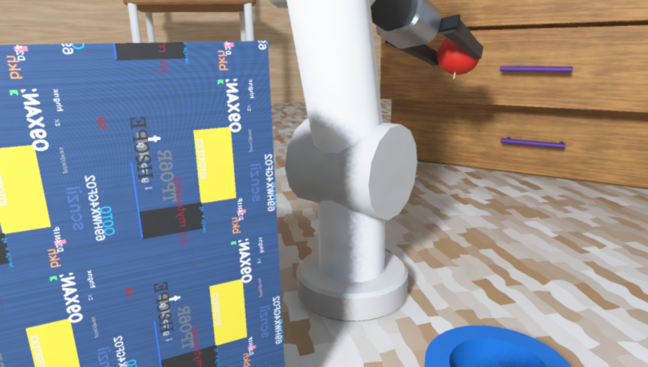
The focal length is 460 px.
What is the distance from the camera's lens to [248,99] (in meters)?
0.285

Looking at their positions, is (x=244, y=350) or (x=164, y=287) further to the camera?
(x=244, y=350)

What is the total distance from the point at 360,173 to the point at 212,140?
0.202 meters

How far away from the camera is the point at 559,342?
1.531 ft

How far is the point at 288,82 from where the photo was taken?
2391mm

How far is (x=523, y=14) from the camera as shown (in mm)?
895

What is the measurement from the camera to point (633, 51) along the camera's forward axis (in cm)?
81.5

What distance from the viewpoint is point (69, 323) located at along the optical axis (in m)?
0.274

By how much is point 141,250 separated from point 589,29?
0.882m

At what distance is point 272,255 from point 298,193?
0.693 ft

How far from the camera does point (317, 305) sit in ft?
1.684

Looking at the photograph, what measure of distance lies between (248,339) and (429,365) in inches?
5.78

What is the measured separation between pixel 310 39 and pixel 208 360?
0.286 meters

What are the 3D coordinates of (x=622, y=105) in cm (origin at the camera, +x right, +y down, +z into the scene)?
(55.0, -14.3, 84.5)

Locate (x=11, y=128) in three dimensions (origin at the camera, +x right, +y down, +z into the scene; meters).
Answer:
(-0.161, -0.028, 0.237)

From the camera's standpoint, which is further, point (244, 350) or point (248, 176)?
point (244, 350)

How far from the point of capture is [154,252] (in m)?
0.285

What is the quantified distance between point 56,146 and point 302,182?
11.33 inches

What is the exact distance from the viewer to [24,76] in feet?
0.765

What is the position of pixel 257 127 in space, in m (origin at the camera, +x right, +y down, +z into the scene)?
(-0.042, -0.036, 0.293)
